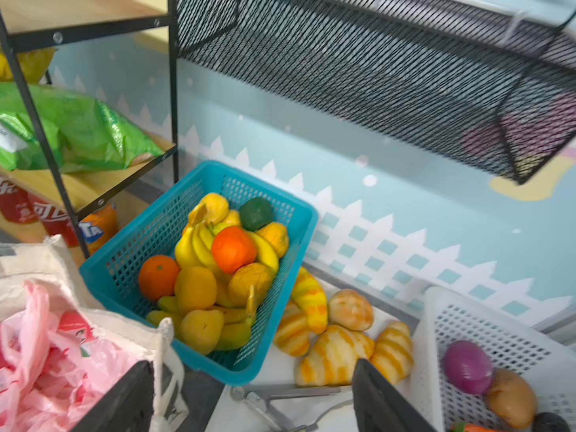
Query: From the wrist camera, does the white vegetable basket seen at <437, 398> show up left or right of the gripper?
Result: Right, that's it.
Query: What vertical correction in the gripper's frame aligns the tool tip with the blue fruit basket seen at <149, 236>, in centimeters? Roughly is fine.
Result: For the arm to point straight at the blue fruit basket seen at <149, 236>, its up/down shift in the tool frame is 13cm down.
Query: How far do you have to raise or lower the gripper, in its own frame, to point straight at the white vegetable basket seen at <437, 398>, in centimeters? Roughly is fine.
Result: The gripper's vertical error to the white vegetable basket seen at <437, 398>, expressed in its own frame, is 24cm down.
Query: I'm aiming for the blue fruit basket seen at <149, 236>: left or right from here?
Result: It's left for the blue fruit basket seen at <149, 236>.
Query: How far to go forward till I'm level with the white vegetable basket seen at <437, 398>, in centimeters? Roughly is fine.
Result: 14cm or so.
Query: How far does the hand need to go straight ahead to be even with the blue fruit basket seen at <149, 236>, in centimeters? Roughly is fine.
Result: The blue fruit basket seen at <149, 236>: 33cm.
